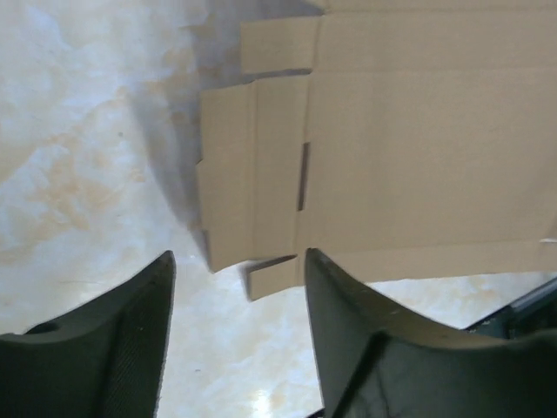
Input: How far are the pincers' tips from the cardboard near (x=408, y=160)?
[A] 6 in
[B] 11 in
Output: [A] 6 in
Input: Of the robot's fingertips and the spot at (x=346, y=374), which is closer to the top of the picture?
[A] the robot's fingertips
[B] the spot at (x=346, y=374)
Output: [A] the robot's fingertips
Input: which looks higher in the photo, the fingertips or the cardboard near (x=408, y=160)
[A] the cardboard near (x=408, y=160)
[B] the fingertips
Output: [A] the cardboard near (x=408, y=160)
